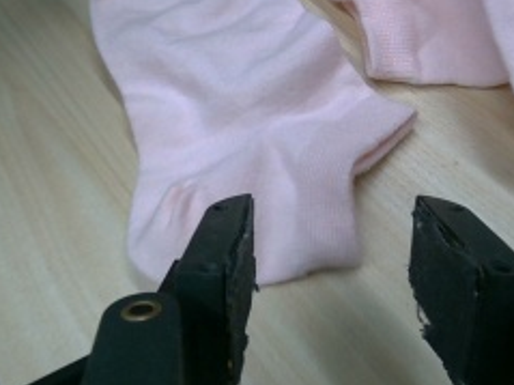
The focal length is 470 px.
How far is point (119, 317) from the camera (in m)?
0.067
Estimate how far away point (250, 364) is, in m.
0.129
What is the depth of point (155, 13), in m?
0.195
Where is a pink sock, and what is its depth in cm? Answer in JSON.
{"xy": [261, 121], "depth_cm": 16.4}
